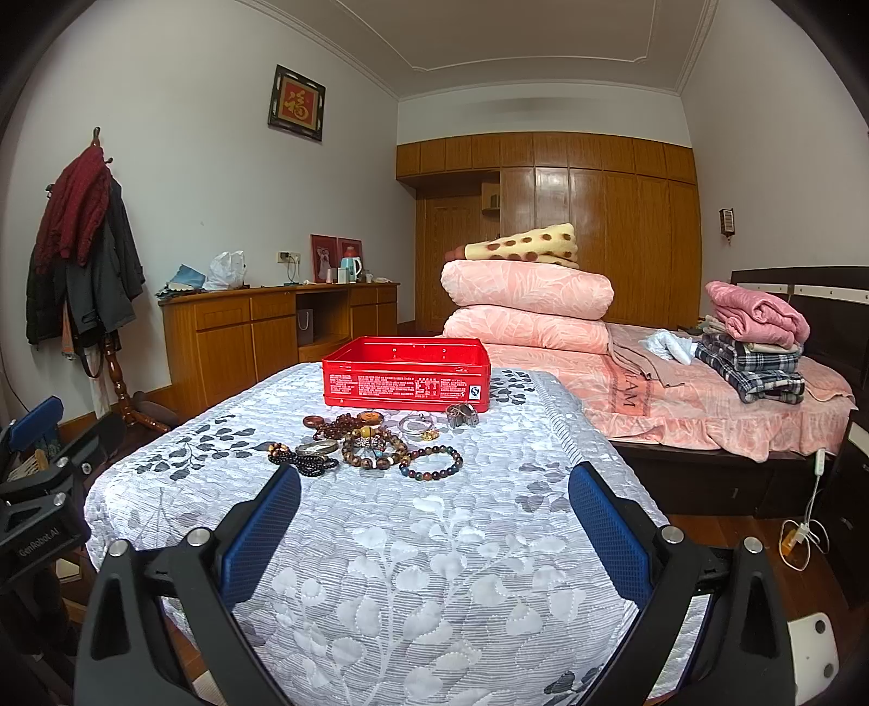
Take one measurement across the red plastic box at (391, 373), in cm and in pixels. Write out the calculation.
Real size: about 24.0 cm
Edge pixels: (323, 371), (490, 376)
Size in pixels = sqrt((490 - 323)^2 + (376 - 371)^2) = 167 px
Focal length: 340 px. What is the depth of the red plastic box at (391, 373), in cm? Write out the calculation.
Distance = focal length * real size / size in pixels = 340 * 24.0 / 167 = 48.9 cm
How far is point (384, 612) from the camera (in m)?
0.16
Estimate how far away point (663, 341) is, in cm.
105.8
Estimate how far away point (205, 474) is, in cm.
27.3
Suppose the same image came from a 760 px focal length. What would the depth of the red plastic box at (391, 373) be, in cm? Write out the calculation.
Distance = focal length * real size / size in pixels = 760 * 24.0 / 167 = 109.2 cm
